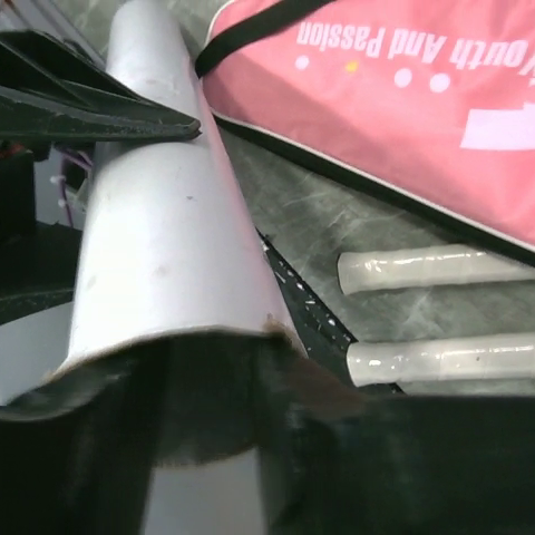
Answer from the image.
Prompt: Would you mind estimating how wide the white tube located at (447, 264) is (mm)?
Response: 24mm.

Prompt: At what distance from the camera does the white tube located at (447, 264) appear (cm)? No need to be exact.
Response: 27cm.

